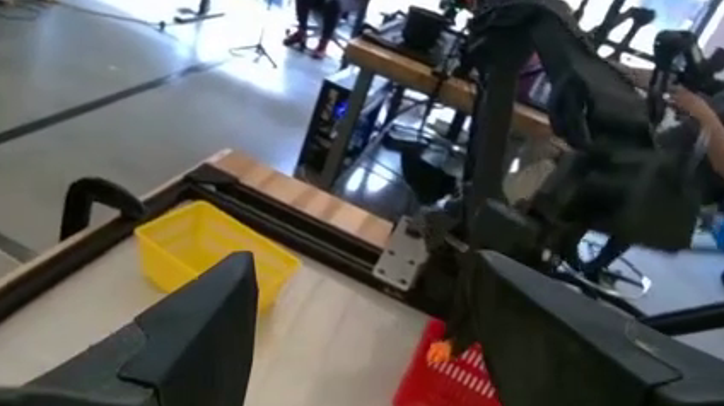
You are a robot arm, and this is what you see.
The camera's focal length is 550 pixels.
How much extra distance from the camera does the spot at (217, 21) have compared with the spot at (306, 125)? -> 1.20 m
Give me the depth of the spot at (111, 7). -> 3.89 m
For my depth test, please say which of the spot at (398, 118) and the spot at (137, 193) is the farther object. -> The spot at (398, 118)
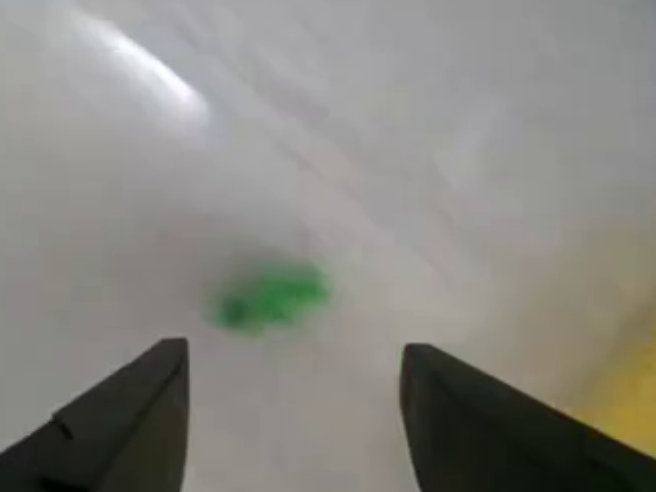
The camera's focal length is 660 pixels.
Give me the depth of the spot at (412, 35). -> 0.20 m
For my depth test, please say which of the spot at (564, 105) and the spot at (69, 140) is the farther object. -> The spot at (564, 105)
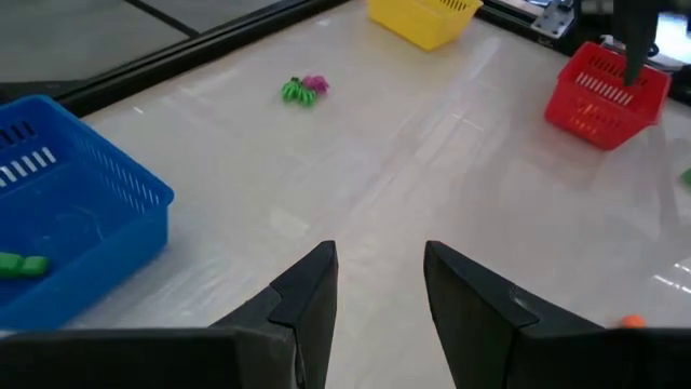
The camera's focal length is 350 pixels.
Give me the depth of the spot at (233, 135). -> 0.38 m
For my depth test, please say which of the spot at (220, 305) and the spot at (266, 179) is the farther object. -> The spot at (266, 179)
